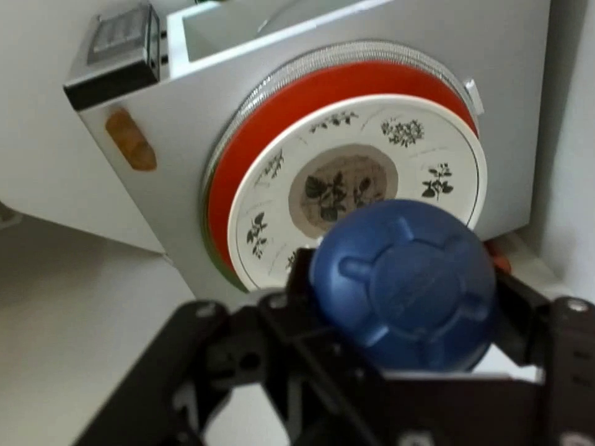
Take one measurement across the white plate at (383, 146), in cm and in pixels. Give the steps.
Real span ≈ 31.3 cm
Opposite edges: (229, 217), (479, 143)
Apparent span = √((479 − 229)² + (217 − 143)²) = 261 px
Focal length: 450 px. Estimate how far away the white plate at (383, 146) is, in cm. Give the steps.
Distance from the camera = focal length × real span ÷ apparent span = 450 × 31.3 ÷ 261 = 54.0 cm
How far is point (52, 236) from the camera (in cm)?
120.4
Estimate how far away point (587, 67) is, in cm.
57.7
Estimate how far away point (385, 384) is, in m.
0.085
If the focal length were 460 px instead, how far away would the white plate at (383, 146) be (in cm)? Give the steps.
Distance from the camera = focal length × real span ÷ apparent span = 460 × 31.3 ÷ 261 = 55.2 cm
